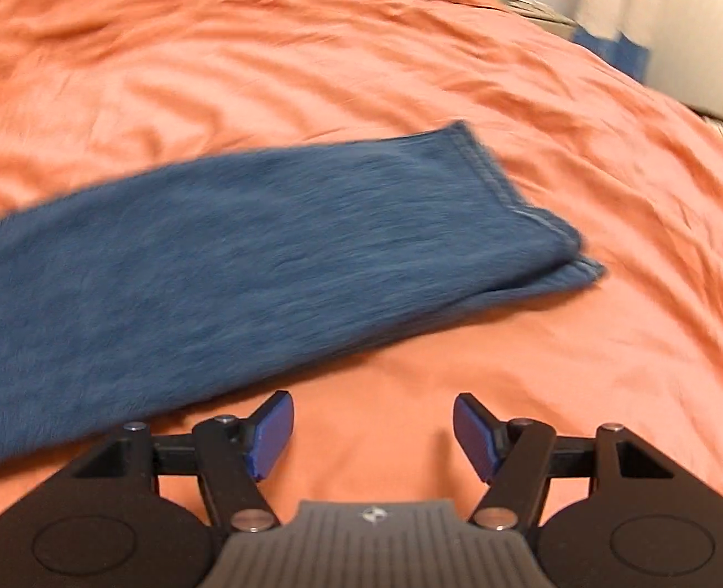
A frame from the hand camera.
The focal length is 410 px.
1. I need to know if the surface at x=359, y=190 is closer than 20 inches to the camera. (Y/N)
Y.
2. Estimate, in the real 3D scene, the distance from the surface at x=586, y=177 to the surface at x=359, y=190. Report lengths in inches. No need to be exact. Spell it out.
Eight inches.
3. For this image, determine the depth of the surface at x=586, y=177. Report lengths in inches. No need to be exact. Spell it out.
Twelve inches.
4. closer one? the surface at x=431, y=107 / the surface at x=683, y=58
The surface at x=431, y=107.
5. For this image, determine the depth of the surface at x=705, y=336. Report lengths in inches. No need to be exact. Spell it out.
Eight inches.
6. How far apart, point to point, are the surface at x=705, y=336 and the surface at x=118, y=121 in inches? No need to be exact. Spell it out.
Twenty-two inches.
7. What's the distance between the surface at x=431, y=107 and the surface at x=467, y=168 in inches? No need to be exact. Spell it out.
Four inches.
